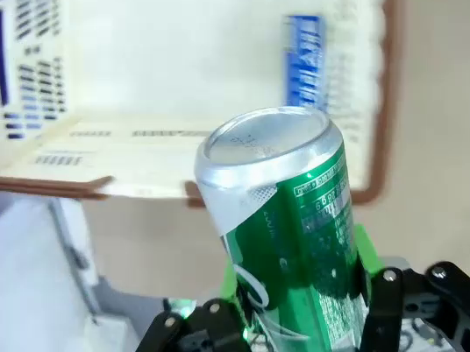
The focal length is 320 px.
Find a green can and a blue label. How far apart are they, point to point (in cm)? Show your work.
Green can: at (280, 203), depth ≈ 9.4 cm
Blue label: at (303, 63), depth ≈ 35.5 cm
Offset across the image ≈ 11.9 cm
Depth offset = 35.5 − 9.4 = 26.1 cm
Straight-line distance = √(offset across the image² + depth offset²) = √(11.9² + 26.1²) = 28.7 cm
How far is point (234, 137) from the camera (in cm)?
10.8
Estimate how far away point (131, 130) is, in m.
0.357
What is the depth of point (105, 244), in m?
0.473
